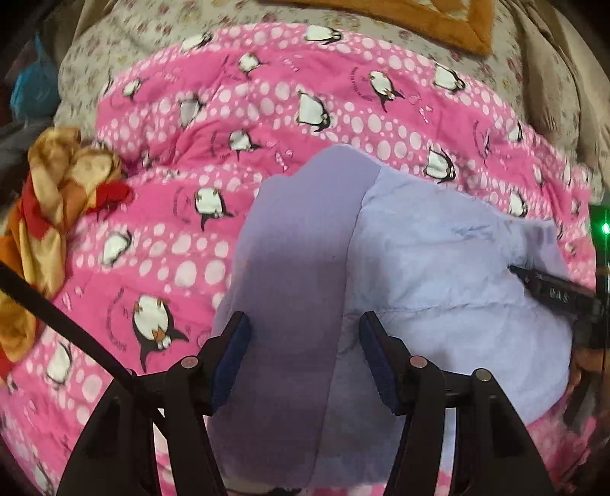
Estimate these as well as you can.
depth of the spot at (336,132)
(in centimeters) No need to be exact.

26

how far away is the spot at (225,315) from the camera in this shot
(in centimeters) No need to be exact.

13

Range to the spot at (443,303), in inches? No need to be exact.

5

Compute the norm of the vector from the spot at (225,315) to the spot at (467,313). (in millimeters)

145

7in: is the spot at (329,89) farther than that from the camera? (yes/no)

Yes.

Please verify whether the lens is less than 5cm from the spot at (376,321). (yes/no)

No.

